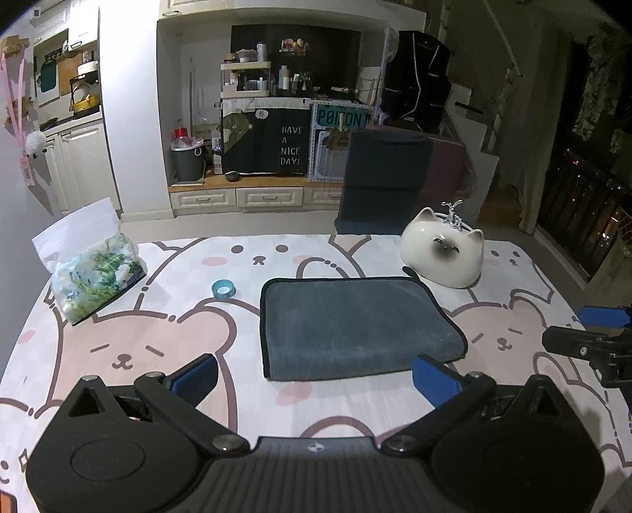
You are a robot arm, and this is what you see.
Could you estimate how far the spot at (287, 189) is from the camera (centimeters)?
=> 203.7 cm
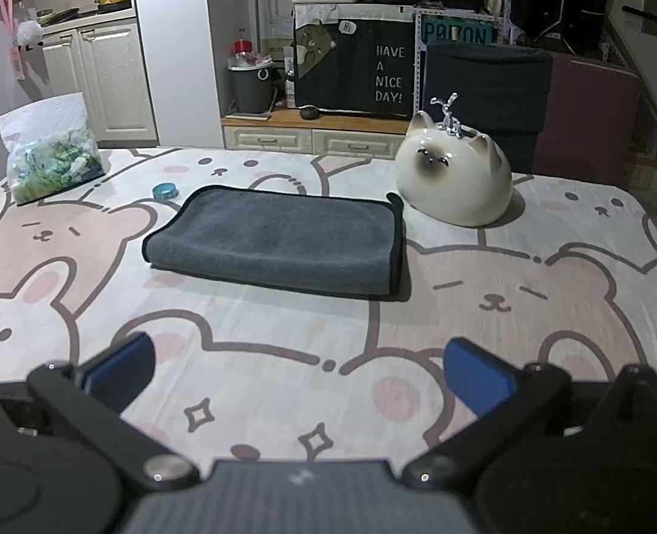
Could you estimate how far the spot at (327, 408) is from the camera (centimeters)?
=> 37.2 cm
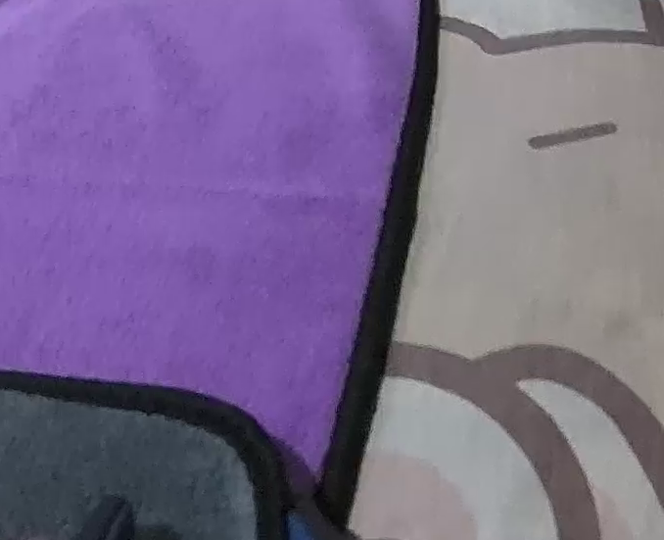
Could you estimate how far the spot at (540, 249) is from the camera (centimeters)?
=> 22.3 cm
